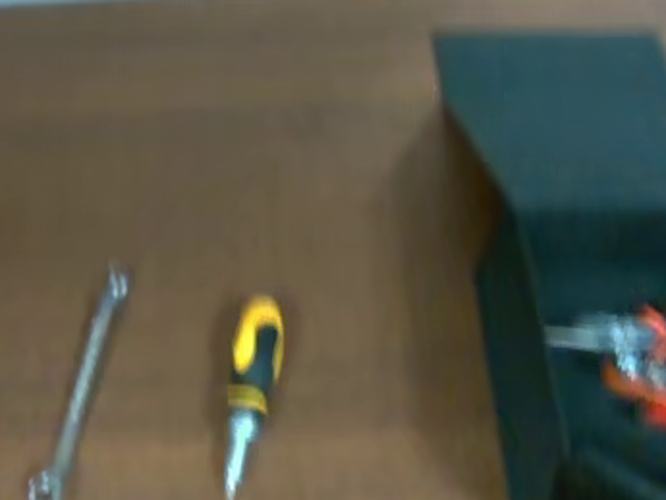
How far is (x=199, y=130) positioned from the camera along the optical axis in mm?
500

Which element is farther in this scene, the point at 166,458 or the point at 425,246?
the point at 425,246

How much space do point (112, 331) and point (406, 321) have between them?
7.82 inches

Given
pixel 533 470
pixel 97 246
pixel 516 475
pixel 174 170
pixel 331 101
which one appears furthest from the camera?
pixel 331 101

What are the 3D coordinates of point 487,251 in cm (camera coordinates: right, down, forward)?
(10.1, 0.1, 43.1)

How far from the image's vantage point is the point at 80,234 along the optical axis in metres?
0.443

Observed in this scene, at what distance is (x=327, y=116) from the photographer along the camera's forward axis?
517 mm

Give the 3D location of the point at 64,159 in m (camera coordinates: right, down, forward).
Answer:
(-0.212, -0.072, 0.475)

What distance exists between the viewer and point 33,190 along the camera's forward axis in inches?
18.07

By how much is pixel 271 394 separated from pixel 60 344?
145 mm

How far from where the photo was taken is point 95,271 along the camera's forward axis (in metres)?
0.429

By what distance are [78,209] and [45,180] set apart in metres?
0.040

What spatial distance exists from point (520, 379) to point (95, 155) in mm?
347

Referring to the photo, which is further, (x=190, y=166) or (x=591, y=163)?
(x=190, y=166)

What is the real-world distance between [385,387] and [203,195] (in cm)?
19.4

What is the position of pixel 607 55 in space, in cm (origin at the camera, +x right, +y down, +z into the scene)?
(23.5, -16.9, 57.6)

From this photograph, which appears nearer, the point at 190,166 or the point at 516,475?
the point at 516,475

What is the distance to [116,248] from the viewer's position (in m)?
0.440

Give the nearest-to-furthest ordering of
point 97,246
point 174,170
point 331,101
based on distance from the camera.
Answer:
point 97,246
point 174,170
point 331,101

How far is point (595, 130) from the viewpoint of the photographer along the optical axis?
496 mm

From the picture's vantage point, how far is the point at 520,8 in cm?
59.9

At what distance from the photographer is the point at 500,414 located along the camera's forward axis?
1.302 ft

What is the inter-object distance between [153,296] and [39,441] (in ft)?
0.388
